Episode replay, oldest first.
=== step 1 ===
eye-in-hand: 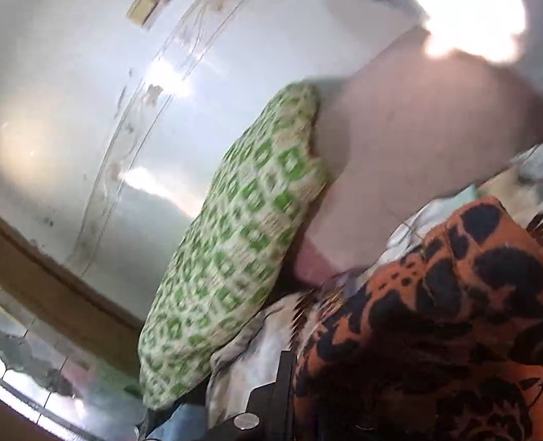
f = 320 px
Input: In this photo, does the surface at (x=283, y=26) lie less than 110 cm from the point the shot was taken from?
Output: Yes.
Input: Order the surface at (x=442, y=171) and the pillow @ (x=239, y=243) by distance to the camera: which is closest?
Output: The surface at (x=442, y=171).
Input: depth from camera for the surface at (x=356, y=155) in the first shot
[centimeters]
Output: 44.4 cm.
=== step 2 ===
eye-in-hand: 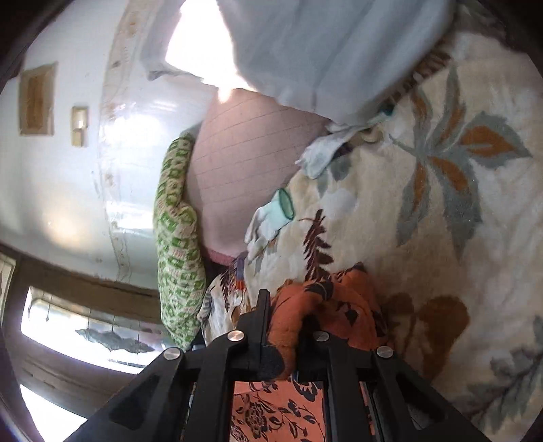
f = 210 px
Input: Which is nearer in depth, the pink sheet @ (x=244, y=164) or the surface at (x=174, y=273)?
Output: The pink sheet @ (x=244, y=164).
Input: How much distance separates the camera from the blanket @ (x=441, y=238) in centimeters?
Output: 12.7 cm.
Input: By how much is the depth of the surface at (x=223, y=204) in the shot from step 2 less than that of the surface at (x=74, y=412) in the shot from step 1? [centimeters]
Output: 36.1 cm.
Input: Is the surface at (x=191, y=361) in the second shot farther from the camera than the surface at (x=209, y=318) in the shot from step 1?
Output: No.
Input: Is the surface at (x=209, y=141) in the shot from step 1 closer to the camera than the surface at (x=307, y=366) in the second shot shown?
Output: No.
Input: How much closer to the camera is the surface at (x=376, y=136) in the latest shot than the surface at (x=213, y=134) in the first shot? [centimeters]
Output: 56.4 cm.
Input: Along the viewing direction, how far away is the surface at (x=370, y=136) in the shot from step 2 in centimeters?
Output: 20.2 cm.
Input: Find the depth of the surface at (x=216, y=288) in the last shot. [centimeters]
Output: 59.4 cm.
